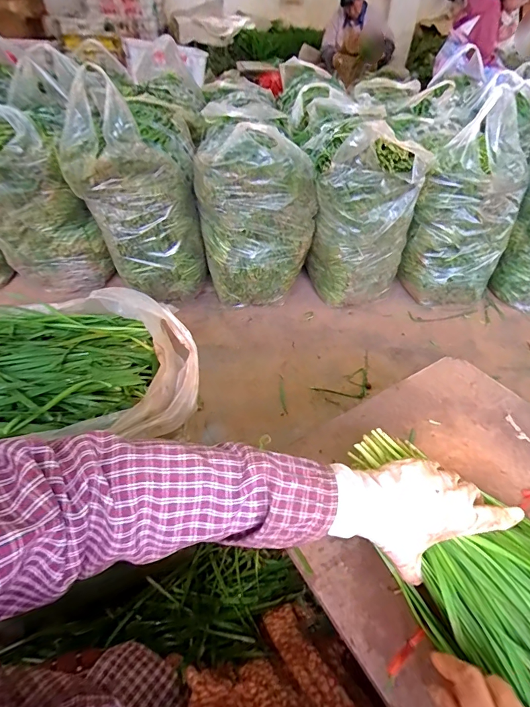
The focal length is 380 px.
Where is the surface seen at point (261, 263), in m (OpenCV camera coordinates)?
(-0.009, -0.275, 1.161)

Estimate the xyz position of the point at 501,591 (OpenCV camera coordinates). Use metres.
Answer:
(0.195, 0.197, 0.312)

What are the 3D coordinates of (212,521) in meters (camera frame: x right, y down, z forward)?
(-0.042, 0.133, 0.300)

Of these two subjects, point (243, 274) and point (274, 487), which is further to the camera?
point (243, 274)

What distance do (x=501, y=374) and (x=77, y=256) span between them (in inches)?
53.05

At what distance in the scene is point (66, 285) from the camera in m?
1.284

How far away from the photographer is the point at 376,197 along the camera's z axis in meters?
1.062

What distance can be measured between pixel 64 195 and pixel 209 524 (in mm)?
1112

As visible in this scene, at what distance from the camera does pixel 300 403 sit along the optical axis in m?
1.008

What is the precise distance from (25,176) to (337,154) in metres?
0.831

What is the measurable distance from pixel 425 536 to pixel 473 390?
0.321 metres

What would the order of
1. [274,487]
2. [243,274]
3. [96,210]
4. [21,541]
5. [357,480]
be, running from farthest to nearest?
[243,274] > [96,210] > [357,480] > [274,487] > [21,541]

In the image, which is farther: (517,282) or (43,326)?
(517,282)

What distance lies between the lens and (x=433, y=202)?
3.732 feet

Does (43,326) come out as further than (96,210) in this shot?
No

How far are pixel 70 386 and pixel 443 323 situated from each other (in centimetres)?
113.4

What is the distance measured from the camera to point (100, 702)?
327 millimetres

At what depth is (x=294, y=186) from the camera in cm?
107.4

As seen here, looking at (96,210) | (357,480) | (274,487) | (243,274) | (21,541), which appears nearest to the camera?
(21,541)

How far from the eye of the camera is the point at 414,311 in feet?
4.257

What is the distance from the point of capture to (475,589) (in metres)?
0.323

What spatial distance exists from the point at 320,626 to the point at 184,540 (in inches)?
12.61

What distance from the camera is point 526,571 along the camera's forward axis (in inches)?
12.31
